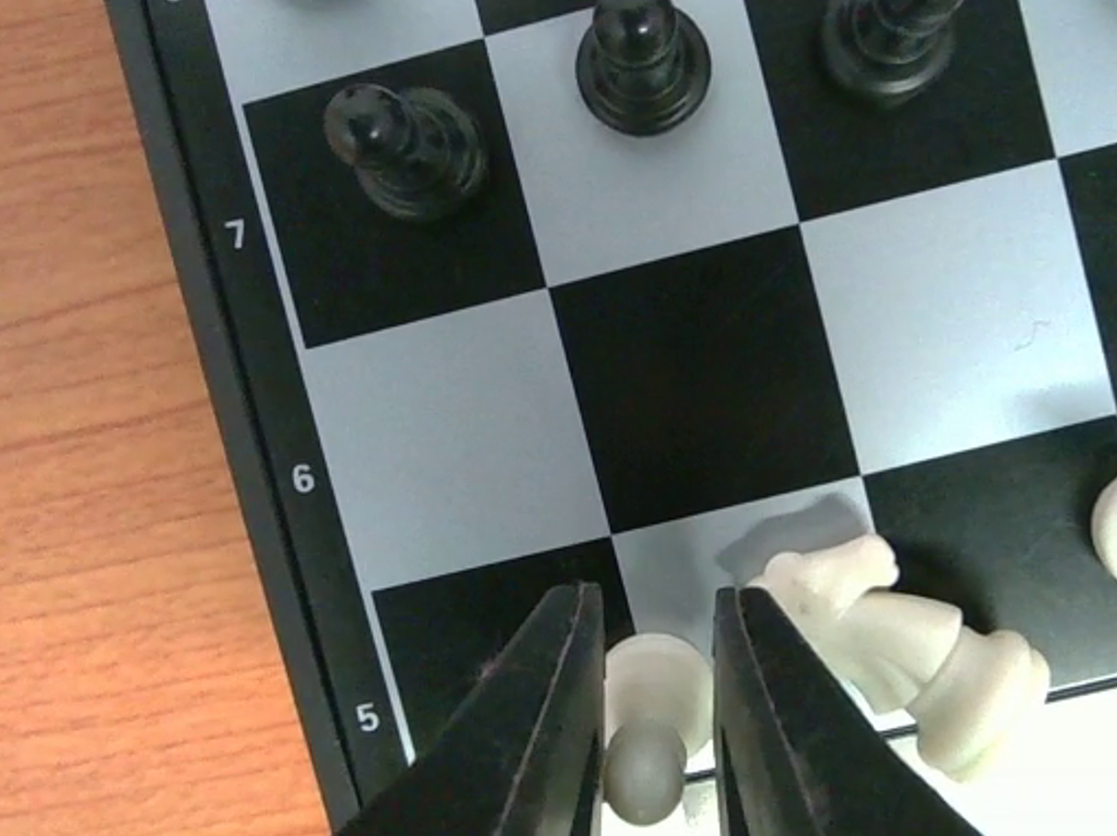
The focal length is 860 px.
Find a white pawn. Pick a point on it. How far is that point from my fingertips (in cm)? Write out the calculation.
Where the fingertips would meet: pixel (661, 640), depth: about 9.5 cm
White pawn: pixel (655, 672), depth: about 9.7 cm
Forward = object depth - fingertip depth = 9.7 - 9.5 = 0.2 cm
Right of the fingertips: about -0.1 cm
Down from the fingertips: about 0.4 cm
Straight-line distance = sqrt(forward^2 + right^2 + down^2) = sqrt(0.2^2 + (-0.1)^2 + 0.4^2) = 0.5 cm
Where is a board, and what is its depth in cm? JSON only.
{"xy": [797, 321], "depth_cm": 10.4}
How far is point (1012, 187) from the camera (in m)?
0.102
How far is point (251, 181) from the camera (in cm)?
10.7
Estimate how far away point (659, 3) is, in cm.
8.1
